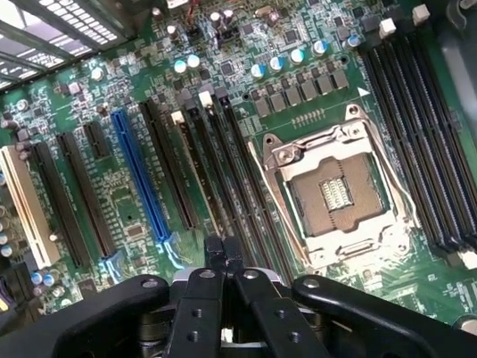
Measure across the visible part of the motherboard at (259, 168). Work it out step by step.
True size ~ 31.8 cm
Opposite edges: (10, 259), (457, 97)
Size in the image = sqrt((457 - 10)**2 + (259 - 97)**2) = 475 px
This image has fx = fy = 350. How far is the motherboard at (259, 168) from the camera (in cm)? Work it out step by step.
Depth = focal length * true size / size in the image = 350 * 31.8 / 475 = 23.4 cm
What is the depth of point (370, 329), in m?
0.086
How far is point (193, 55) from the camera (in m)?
0.223
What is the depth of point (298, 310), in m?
0.086
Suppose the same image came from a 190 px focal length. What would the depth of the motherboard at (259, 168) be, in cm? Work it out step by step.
Depth = focal length * true size / size in the image = 190 * 31.8 / 475 = 12.7 cm
